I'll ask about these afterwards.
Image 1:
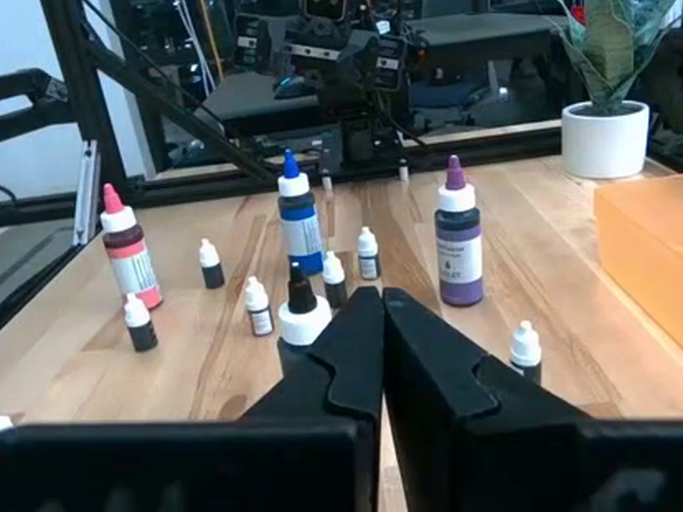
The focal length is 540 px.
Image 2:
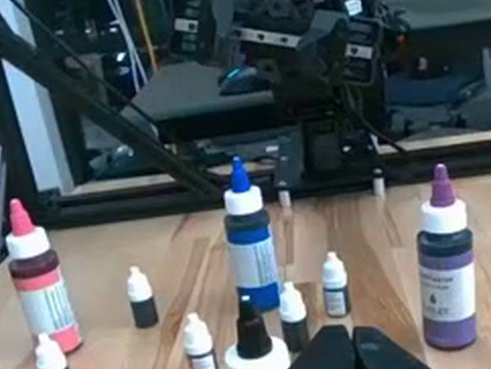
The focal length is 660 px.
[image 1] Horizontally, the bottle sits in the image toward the right.
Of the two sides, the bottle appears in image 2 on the right.
